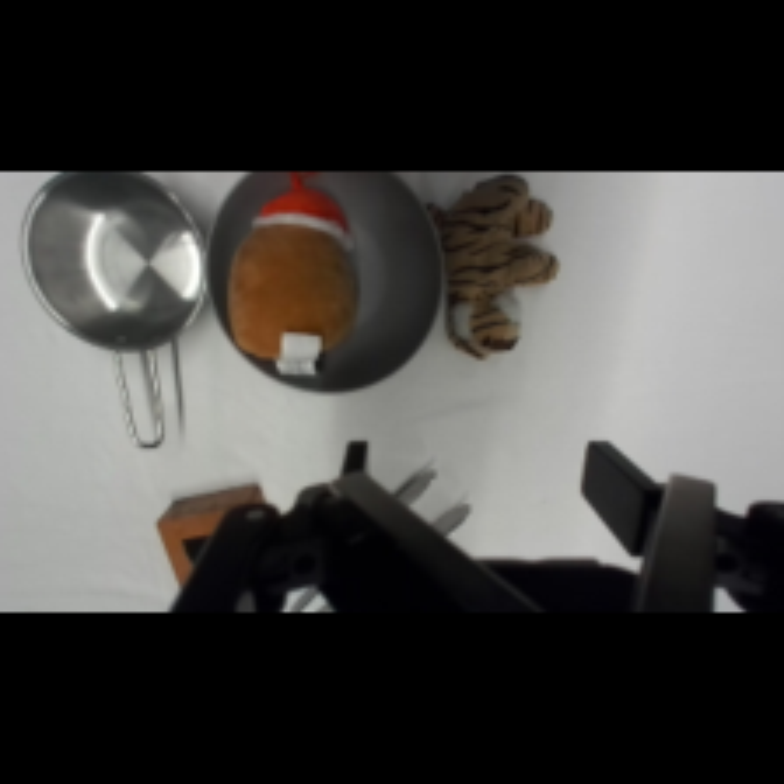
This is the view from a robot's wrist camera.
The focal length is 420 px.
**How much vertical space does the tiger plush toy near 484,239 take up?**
71 mm

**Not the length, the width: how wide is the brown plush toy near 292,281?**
94 mm

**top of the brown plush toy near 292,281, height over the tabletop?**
97 mm

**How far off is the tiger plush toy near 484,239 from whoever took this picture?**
322 mm

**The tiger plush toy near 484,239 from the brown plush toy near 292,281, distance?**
148 mm

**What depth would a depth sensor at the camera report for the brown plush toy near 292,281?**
294 mm

